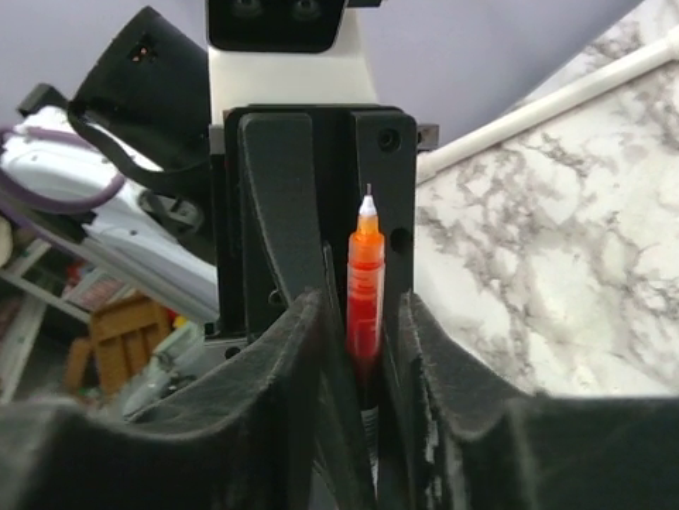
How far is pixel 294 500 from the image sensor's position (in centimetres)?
10.4

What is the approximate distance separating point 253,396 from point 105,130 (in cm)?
22.5

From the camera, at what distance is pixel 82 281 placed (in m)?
2.48

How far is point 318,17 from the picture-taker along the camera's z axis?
0.17 meters

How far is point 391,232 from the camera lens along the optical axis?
0.567 feet

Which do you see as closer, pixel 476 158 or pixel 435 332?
pixel 435 332

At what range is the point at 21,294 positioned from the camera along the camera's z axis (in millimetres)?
2717

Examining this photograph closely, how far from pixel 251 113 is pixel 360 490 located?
0.11 meters

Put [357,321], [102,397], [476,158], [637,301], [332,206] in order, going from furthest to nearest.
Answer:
[102,397] > [476,158] > [637,301] > [332,206] > [357,321]

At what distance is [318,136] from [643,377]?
0.34m

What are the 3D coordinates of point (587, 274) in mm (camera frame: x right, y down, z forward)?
(220, 18, 475)

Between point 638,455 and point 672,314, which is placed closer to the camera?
point 638,455

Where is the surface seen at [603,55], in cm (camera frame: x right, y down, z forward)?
(31.1, -23.5, 61.9)

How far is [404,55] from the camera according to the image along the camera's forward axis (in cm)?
67.8

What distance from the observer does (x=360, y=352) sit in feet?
0.50

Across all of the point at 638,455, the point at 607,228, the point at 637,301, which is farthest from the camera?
the point at 607,228

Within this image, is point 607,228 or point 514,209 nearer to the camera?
point 607,228

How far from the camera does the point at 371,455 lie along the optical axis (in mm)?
153

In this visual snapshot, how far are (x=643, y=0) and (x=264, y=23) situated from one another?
69.6cm

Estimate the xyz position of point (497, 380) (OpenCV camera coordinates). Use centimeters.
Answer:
(2.5, 2.0, 8.6)

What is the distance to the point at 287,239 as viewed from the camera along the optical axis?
16.3cm

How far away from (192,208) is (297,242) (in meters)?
0.16

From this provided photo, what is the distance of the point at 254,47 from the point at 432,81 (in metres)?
0.57
